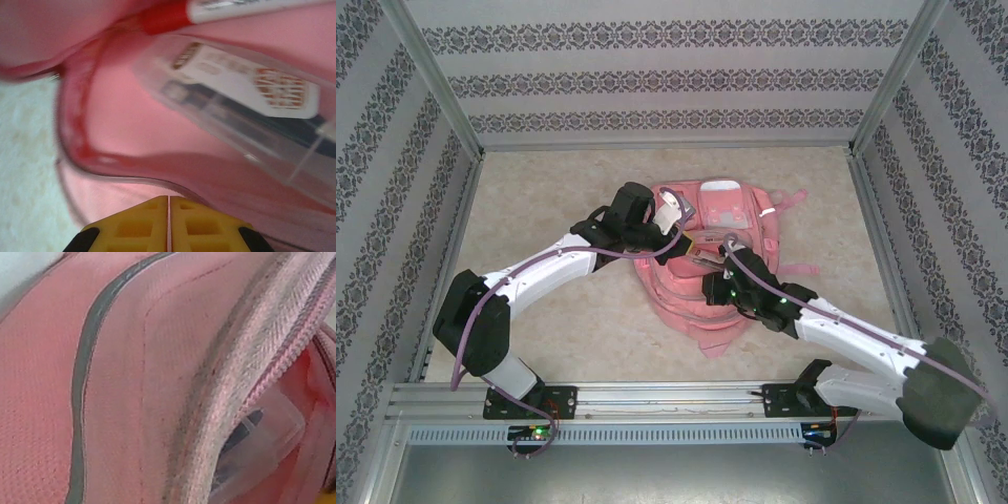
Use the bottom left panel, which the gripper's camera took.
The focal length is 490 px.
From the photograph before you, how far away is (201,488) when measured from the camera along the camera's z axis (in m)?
0.079

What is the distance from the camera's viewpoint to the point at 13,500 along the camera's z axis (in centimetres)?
15.7

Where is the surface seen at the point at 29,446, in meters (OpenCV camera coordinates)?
(-0.047, 0.023, 0.167)

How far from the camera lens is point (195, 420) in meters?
0.083

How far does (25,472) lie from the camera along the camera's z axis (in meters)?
0.162

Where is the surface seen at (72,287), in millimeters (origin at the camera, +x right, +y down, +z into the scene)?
(-41, -39, 209)

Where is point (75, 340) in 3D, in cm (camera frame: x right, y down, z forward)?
(-3.6, -1.5, 19.2)

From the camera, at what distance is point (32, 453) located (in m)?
0.166

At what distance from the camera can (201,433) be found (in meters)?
0.082

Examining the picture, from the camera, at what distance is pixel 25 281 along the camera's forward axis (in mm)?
234

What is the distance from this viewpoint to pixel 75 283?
0.688ft

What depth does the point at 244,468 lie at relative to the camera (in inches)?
7.99
